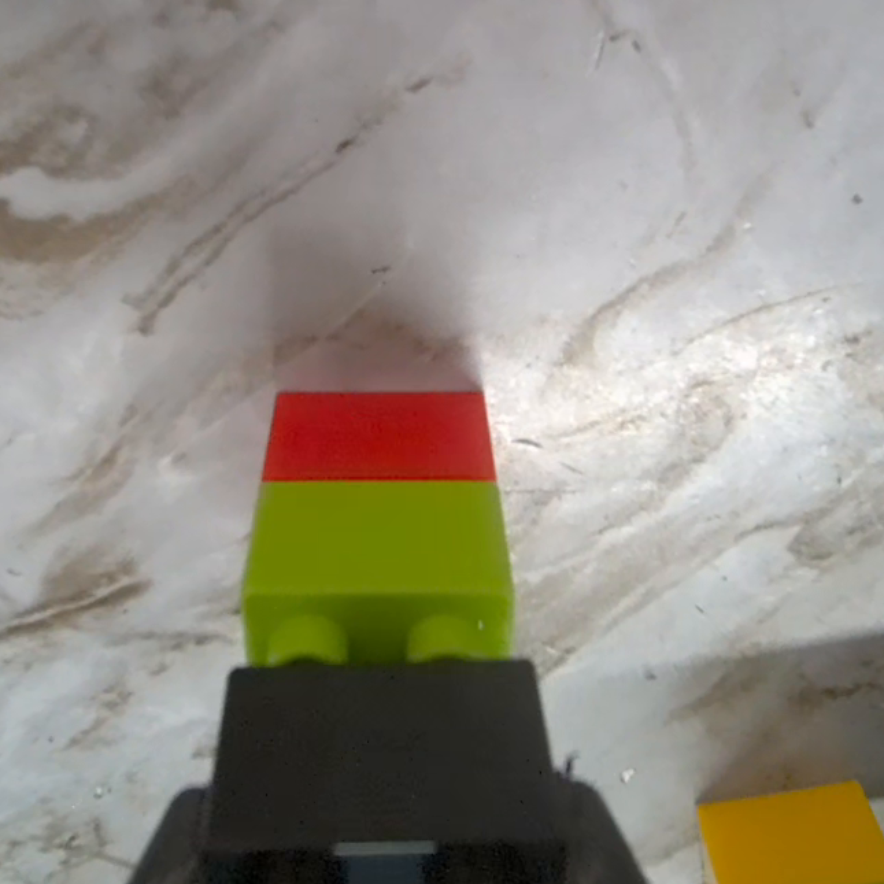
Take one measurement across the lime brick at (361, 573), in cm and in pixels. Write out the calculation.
Physical size ~ 3.1 cm
Endpoints: (246, 573), (510, 573)
Size in pixels = 510 - 246 = 264 px
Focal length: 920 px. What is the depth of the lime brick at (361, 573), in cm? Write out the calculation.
Distance from the camera = focal length * physical size / size in pixels = 920 * 3.1 / 264 = 10.8 cm
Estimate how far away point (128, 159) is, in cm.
12.4
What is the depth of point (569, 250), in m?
0.129
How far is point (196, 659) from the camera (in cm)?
16.6
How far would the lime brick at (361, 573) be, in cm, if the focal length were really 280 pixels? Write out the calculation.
Distance from the camera = focal length * physical size / size in pixels = 280 * 3.1 / 264 = 3.3 cm
